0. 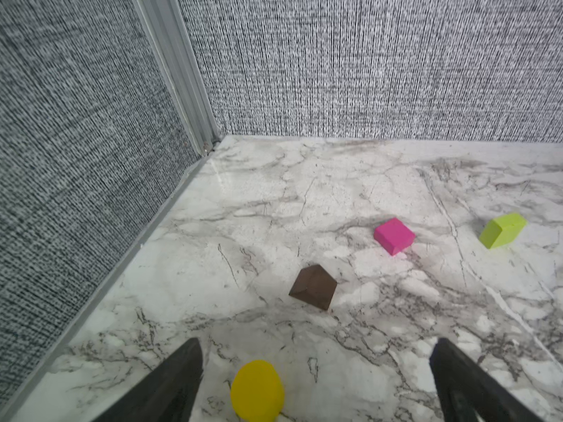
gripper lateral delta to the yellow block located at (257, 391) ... 3.5 centimetres left
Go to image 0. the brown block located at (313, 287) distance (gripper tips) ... 11.4 centimetres
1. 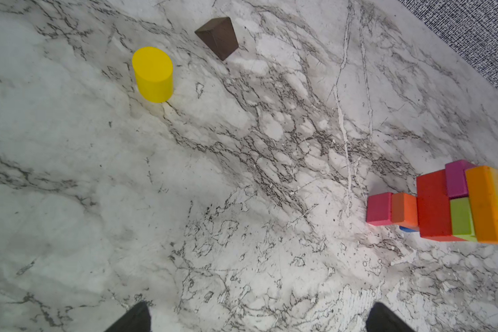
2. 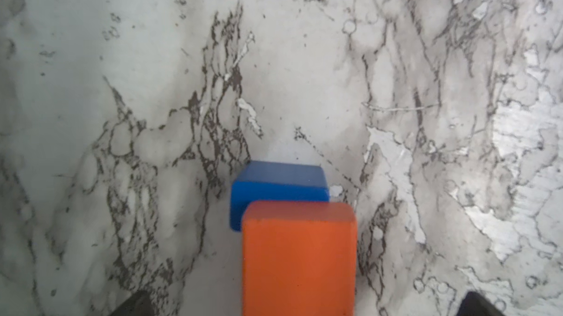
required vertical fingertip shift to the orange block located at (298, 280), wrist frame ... 2.2 centimetres up
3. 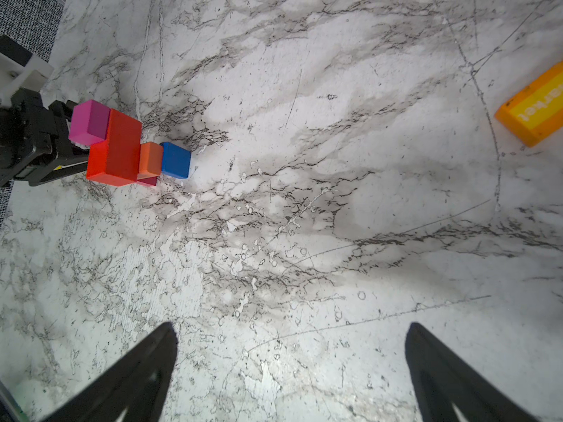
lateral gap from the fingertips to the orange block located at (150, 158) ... 13.6 centimetres left
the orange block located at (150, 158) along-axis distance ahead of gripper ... 16.5 centimetres
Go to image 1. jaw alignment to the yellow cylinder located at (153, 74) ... 8.1 centimetres left / 8.3 centimetres up
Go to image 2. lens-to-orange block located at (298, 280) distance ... 7.8 centimetres
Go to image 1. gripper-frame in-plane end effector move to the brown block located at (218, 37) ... 3.7 centimetres left / 11.3 centimetres up
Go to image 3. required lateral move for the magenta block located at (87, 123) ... left
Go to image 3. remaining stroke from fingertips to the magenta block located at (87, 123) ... 14.7 centimetres
